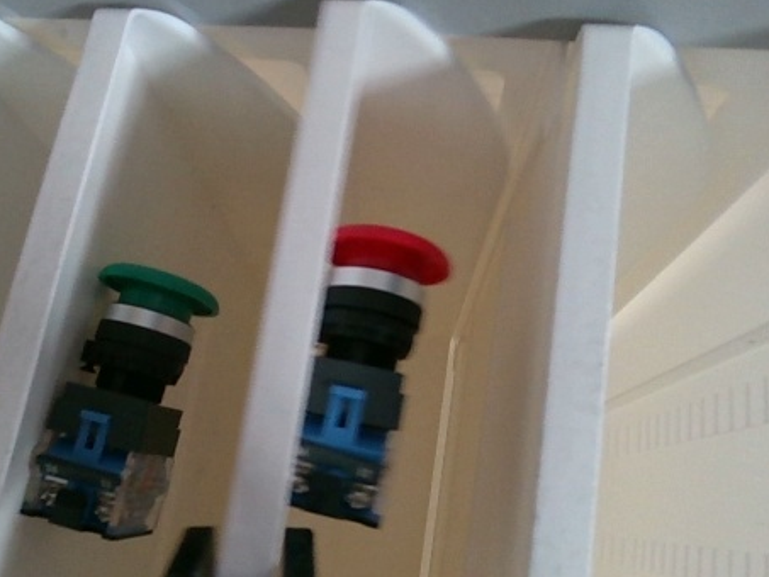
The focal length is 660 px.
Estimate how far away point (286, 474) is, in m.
0.14
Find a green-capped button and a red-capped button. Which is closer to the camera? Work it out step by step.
Green-capped button: pixel (150, 289), depth ≈ 19.1 cm
Red-capped button: pixel (398, 252), depth ≈ 17.0 cm
Compare the depths: 17.0 < 19.1
Answer: red-capped button
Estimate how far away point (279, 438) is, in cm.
14.6
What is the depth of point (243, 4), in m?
0.19
